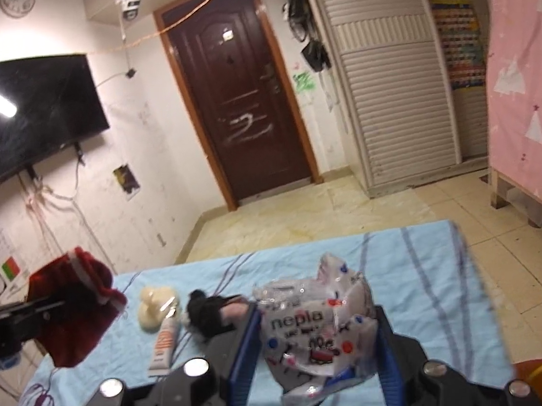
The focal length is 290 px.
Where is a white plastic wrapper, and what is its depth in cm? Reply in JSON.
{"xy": [319, 325], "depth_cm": 10.1}
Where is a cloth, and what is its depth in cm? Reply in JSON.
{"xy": [72, 338], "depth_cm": 13.1}
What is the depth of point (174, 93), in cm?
206.6
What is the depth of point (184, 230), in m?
2.27
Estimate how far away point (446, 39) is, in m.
1.52
